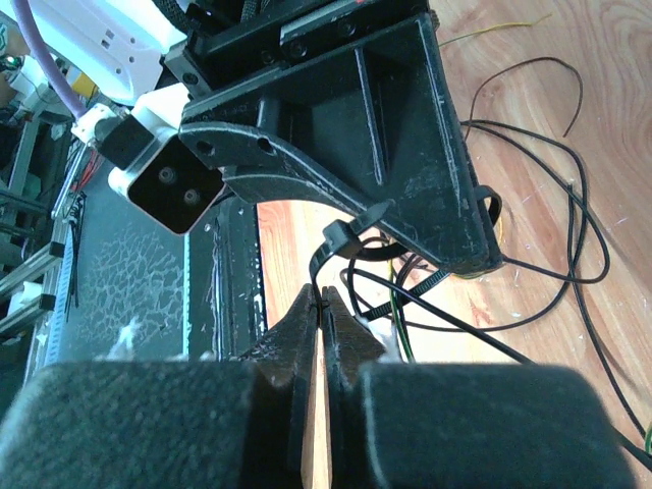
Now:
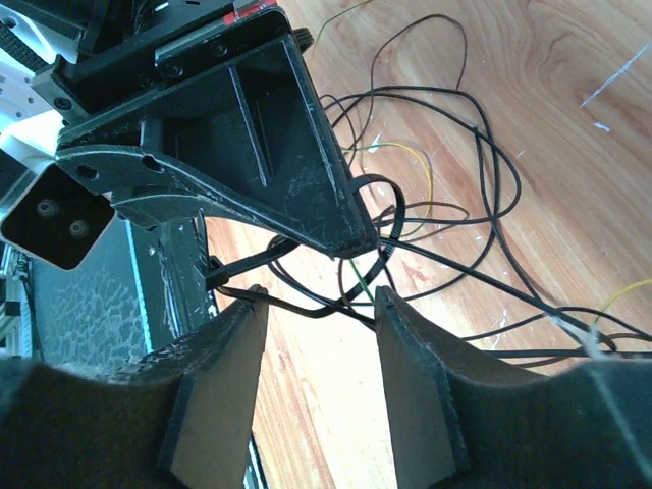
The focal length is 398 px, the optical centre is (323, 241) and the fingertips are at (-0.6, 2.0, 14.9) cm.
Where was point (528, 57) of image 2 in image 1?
[650, 124]
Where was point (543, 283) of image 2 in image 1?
[621, 358]
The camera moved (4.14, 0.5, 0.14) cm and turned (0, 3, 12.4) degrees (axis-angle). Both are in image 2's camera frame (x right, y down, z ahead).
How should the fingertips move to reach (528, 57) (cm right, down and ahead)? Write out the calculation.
Same point in image 1: (650, 124)
Lens distortion: small
Corrected for the turn = (650, 124) rotated by (0, -3, -12.4) degrees = (586, 66)
Shift in x = 586 − 528 = 58 px
Pixels from centre = 586 − 323 = 263 px
Depth = (focal length × move right − pixels from centre × move ahead) / shift = (398 × 4.14 − 263 × 0.14) / 58 = (1647.72 − 36.82) / 58 = 1610.9 / 58 = 27.8 cm
Right of the camera ≈ 14.5 cm
Down from the camera ≈ -13.1 cm
Offset = (right, down, depth) − fingertips = (14.5, -13.1, 27.8) − (-0.6, 2.0, 14.9) = (15.1, -15.1, 12.9) cm
Would closing now pinch that exact spot? no
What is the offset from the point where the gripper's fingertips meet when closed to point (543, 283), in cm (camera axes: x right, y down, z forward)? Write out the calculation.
Same point in image 1: (621, 358)
Lens distortion: small
Corrected for the turn = (621, 358) rotated by (0, -3, -12.4) degrees = (607, 292)
Shift in x = 607 − 543 = 64 px
Pixels from centre = 607 − 323 = 284 px
Depth = (focal length × move right − pixels from centre × move ahead) / shift = (398 × 4.14 − 284 × 0.14) / 64 = (1647.72 − 39.76) / 64 = 1607.96 / 64 = 25.1 cm
Right of the camera ≈ 14.0 cm
Down from the camera ≈ 2.7 cm
Offset = (right, down, depth) − fingertips = (14.0, 2.7, 25.1) − (-0.6, 2.0, 14.9) = (14.6, 0.7, 10.2) cm
Would closing now pinch that exact spot? no
